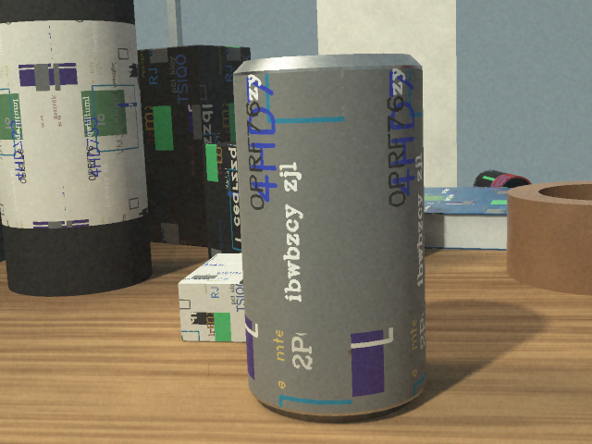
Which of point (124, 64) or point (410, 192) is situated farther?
point (124, 64)

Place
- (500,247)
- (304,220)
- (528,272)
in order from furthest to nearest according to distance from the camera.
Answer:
1. (500,247)
2. (528,272)
3. (304,220)

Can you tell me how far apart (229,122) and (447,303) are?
25.8 cm

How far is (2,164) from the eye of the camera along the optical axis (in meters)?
0.457

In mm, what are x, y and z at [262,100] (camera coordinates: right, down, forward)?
(-11, -39, 254)

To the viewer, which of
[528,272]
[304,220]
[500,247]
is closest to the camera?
[304,220]

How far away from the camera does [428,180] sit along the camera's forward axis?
159.0cm

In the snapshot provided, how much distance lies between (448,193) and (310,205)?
1.341ft

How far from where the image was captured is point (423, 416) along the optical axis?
26.9 centimetres

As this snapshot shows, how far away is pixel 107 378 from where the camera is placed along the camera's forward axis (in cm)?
31.7

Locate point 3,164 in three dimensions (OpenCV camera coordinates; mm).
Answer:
(-169, -33, 456)

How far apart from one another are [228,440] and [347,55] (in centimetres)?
12.9

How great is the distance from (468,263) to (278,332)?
264 millimetres

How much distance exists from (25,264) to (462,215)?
0.937 feet

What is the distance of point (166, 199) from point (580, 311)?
12.86 inches

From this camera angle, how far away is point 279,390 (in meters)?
0.268

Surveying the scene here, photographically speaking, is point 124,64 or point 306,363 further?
point 124,64

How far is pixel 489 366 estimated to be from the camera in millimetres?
314

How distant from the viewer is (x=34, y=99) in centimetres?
43.8

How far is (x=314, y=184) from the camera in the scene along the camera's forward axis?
0.250 meters

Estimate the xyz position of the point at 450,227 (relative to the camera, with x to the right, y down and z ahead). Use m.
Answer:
(0.107, 0.004, 0.546)

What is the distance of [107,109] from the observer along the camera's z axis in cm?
45.1

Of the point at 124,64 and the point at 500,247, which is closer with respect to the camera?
the point at 124,64
